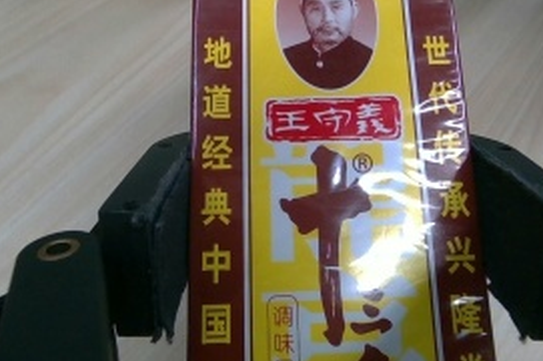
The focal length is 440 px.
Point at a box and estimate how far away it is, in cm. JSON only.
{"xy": [339, 291], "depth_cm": 7.2}
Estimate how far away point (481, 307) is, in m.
0.07
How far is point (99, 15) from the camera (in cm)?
20.0
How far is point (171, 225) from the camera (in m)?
0.07
